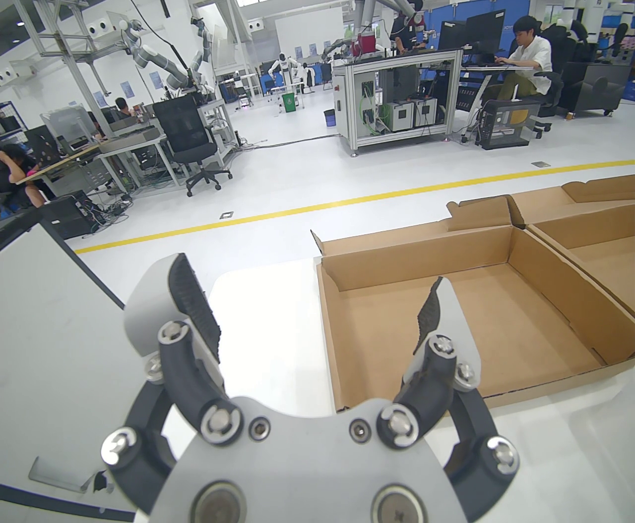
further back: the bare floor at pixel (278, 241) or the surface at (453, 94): surface at (453, 94)
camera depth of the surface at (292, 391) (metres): 0.30
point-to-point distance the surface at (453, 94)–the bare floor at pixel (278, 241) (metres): 2.66
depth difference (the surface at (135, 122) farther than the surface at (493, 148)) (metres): 0.77
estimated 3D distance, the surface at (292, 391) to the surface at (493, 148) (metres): 3.27
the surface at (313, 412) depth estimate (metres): 0.28
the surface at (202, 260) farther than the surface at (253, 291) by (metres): 1.36
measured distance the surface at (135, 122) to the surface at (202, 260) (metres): 2.98
